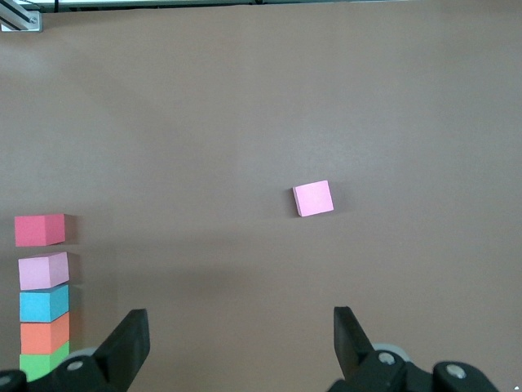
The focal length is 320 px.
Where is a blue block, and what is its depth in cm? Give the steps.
Position in the image: (41, 305)
Opposite edges: (43, 289), (45, 322)
Apparent span = √((45 − 43)² + (322 − 289)²) = 33 px
True span ≈ 6.4 cm
Depth = focal length × true span ÷ apparent span = 320 × 6.4 ÷ 33 = 62.1 cm
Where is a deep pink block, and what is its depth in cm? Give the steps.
Position in the image: (38, 230)
Opposite edges: (39, 216), (41, 245)
Apparent span = √((41 − 39)² + (245 − 216)²) = 29 px
True span ≈ 5.8 cm
Depth = focal length × true span ÷ apparent span = 320 × 5.8 ÷ 29 = 64.0 cm
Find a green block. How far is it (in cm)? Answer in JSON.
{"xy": [37, 367], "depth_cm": 61.7}
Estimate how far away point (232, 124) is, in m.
0.661
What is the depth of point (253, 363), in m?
0.672
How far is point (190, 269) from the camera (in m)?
0.670
